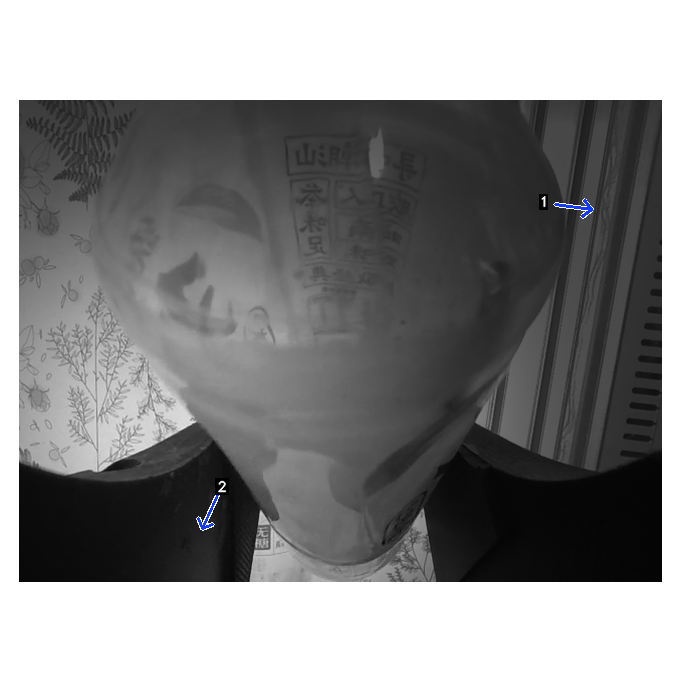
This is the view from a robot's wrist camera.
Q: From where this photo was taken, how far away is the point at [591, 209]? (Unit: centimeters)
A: around 25.8 cm
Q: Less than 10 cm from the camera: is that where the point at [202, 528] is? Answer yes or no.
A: yes
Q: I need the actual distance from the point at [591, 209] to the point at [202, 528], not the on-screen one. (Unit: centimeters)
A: around 29.3 cm
